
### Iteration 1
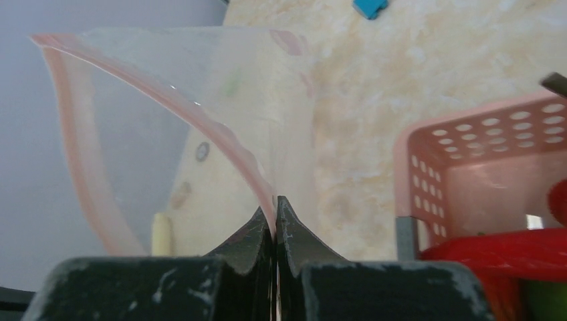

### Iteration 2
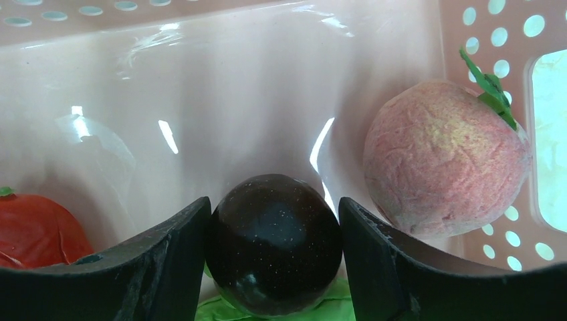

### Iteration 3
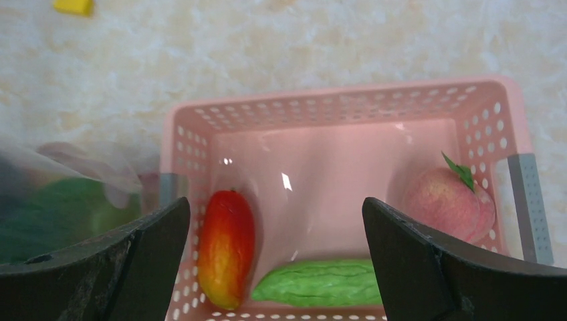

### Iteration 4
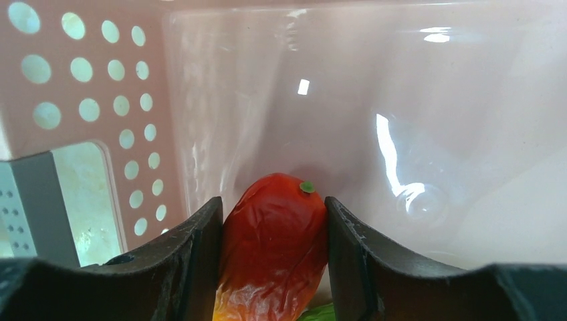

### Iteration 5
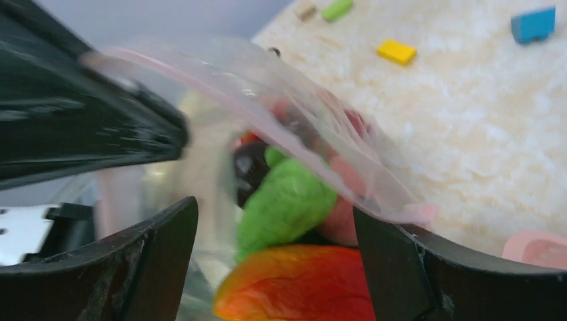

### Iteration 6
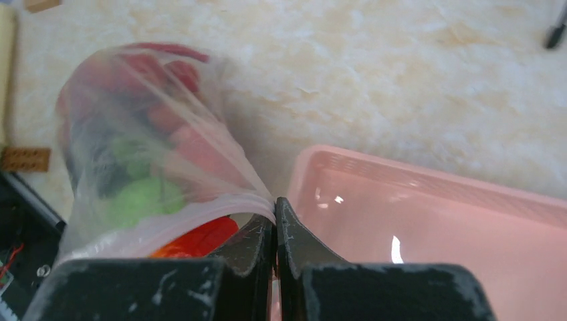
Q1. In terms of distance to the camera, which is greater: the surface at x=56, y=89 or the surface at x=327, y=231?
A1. surface at x=56, y=89

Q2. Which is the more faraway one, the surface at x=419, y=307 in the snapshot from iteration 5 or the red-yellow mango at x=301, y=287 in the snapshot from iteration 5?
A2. red-yellow mango at x=301, y=287 in the snapshot from iteration 5

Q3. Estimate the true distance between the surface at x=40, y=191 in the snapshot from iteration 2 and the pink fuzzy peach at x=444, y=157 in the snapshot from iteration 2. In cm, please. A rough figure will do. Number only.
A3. 20

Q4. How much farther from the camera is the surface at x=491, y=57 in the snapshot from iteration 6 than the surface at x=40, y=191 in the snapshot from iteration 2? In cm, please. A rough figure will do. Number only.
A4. 16

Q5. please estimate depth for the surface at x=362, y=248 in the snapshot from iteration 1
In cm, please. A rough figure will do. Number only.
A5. 29

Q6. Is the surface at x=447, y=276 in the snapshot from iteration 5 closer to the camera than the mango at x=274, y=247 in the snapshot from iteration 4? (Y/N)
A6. Y

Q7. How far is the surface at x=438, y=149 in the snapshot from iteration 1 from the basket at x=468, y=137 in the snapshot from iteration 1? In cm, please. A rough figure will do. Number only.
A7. 2

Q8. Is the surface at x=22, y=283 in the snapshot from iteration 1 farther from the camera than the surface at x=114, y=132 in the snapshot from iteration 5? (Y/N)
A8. Y

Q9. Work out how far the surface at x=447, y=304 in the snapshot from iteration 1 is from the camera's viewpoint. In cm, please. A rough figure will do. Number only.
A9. 3

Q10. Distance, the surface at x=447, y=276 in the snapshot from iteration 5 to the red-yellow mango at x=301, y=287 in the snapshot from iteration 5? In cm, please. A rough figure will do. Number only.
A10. 11

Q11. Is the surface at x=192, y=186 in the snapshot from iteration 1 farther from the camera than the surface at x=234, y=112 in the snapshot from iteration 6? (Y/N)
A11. Y

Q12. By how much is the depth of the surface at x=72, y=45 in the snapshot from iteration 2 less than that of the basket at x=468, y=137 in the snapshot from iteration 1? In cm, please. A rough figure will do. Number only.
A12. 6

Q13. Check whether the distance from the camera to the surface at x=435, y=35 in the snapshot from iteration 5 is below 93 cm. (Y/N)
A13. Y

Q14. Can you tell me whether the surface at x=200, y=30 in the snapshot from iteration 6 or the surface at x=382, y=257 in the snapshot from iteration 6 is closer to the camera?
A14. surface at x=382, y=257 in the snapshot from iteration 6

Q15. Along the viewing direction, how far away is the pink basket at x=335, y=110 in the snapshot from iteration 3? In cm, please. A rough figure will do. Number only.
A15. 28

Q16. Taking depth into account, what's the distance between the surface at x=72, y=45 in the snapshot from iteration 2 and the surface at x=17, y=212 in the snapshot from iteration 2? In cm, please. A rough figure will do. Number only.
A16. 8

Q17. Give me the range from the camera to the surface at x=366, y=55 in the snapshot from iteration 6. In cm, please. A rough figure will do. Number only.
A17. 33

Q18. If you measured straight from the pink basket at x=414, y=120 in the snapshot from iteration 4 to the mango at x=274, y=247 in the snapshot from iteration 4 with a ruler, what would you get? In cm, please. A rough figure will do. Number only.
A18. 9

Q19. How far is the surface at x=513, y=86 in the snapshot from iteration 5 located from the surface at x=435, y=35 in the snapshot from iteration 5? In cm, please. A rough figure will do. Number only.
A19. 13

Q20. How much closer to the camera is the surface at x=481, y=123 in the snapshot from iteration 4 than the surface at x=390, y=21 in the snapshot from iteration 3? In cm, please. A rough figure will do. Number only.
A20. 20

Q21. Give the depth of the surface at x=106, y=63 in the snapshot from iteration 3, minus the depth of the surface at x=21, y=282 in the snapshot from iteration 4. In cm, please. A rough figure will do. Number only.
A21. 34

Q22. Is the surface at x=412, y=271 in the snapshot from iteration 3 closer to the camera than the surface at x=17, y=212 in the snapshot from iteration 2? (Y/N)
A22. Y

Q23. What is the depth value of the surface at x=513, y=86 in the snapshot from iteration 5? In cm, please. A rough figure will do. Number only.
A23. 33

